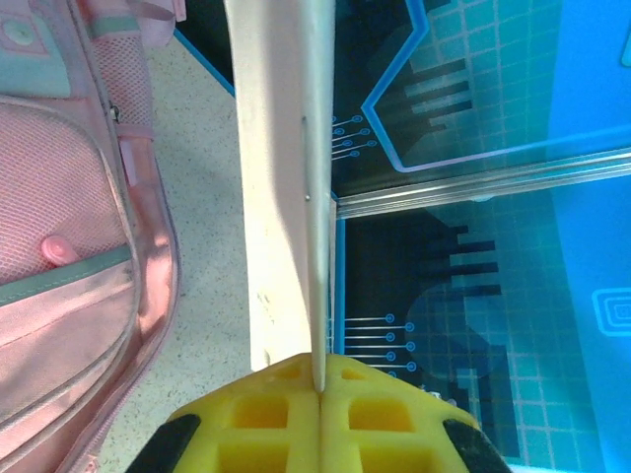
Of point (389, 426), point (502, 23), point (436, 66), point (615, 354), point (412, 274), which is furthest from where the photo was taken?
point (412, 274)

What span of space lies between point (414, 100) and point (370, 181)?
0.833ft

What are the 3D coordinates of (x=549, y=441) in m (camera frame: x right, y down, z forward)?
(0.368, 0.324, 0.596)

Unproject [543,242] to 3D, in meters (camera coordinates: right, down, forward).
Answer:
(0.417, 0.013, 0.695)

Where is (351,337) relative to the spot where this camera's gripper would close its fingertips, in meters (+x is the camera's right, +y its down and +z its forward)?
(0.073, 0.176, 0.701)

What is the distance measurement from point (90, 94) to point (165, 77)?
184 mm

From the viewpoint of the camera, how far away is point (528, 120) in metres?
0.607

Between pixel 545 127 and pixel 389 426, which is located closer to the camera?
pixel 389 426

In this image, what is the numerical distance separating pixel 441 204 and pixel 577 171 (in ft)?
0.811

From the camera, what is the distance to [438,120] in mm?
618

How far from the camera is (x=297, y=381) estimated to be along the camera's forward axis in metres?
0.076

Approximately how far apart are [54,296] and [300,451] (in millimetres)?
188

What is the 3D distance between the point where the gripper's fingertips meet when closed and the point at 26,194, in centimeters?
18.4

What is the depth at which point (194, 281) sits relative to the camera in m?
0.416

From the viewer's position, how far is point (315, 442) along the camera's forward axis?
0.189 feet

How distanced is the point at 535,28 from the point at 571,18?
0.036 m

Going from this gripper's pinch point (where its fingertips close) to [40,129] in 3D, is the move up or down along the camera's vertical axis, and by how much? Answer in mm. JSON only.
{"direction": "up", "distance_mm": 91}

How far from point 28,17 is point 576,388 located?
789 millimetres

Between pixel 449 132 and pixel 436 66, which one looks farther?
pixel 449 132

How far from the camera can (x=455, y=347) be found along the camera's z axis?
0.703 meters

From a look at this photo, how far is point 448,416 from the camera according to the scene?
0.063 m

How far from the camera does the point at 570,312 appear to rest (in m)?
0.641

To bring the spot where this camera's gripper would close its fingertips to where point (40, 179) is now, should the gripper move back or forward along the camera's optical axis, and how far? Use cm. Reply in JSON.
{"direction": "forward", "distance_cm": 10.4}

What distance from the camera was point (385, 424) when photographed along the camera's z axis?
71 millimetres

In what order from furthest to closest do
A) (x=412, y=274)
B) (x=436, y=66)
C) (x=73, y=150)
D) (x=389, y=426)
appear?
(x=412, y=274)
(x=436, y=66)
(x=73, y=150)
(x=389, y=426)

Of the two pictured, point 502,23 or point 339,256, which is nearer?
point 502,23

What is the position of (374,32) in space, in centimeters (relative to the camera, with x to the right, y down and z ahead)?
(7.2, -24.9, 46.4)
